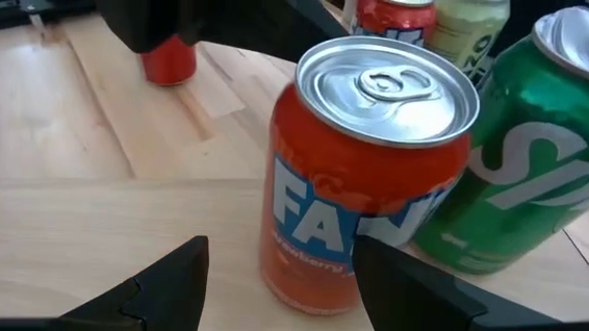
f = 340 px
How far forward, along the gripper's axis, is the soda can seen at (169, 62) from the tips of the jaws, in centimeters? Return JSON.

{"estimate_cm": 28.3}

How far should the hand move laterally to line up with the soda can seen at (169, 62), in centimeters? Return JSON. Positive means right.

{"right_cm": -10.0}

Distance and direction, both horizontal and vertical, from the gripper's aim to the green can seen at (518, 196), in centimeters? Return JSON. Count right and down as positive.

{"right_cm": 10.0, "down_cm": -0.5}

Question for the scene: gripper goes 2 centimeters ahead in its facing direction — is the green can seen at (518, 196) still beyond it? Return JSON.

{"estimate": true}

